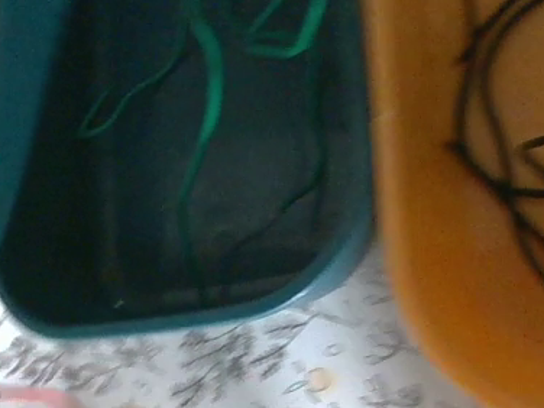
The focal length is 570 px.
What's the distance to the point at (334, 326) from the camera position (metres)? ~0.228 meters
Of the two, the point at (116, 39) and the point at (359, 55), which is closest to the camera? the point at (359, 55)
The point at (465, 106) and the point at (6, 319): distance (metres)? ~0.253 meters
